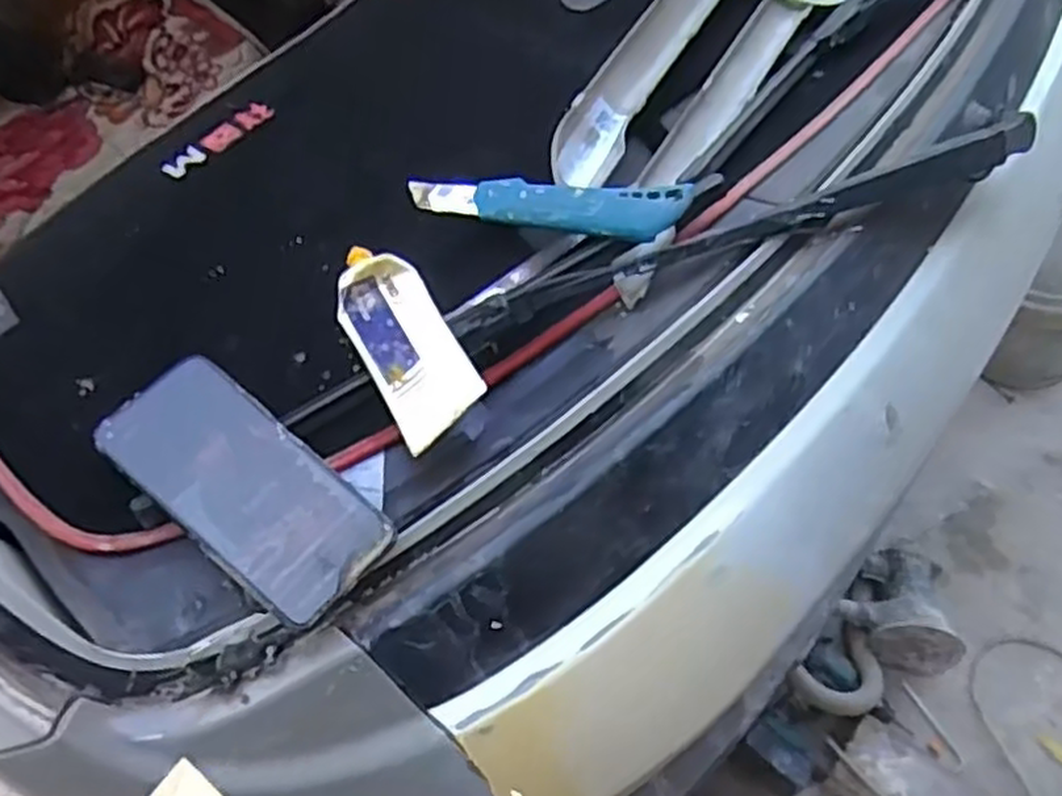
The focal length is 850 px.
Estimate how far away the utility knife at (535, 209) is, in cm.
56.3
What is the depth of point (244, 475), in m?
0.46
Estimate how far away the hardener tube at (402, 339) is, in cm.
50.9
